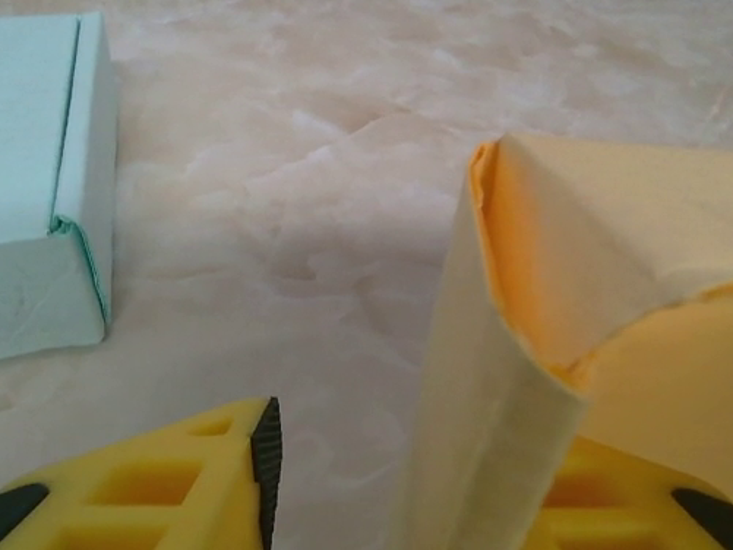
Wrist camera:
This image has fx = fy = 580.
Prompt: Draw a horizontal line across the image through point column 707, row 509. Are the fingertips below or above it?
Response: Above

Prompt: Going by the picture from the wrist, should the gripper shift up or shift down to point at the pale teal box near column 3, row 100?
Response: Up

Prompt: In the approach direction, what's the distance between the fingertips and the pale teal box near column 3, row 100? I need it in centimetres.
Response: About 8.5 cm

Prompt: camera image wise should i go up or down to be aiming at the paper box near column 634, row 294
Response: Up

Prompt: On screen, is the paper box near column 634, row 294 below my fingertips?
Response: No

